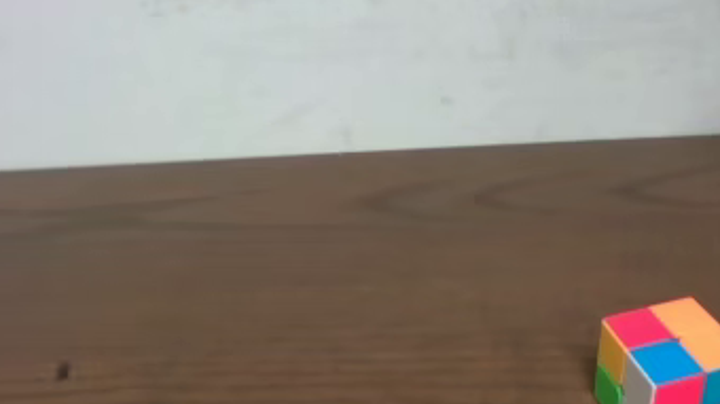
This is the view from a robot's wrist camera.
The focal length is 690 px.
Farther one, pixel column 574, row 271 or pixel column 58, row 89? pixel column 58, row 89
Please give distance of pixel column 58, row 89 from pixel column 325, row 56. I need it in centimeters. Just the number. 22.2
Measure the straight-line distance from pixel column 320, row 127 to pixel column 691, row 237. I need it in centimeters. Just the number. 32.3
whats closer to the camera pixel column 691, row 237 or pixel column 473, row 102 pixel column 691, row 237
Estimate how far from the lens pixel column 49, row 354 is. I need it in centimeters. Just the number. 41.5
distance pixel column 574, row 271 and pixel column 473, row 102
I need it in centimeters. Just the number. 21.7
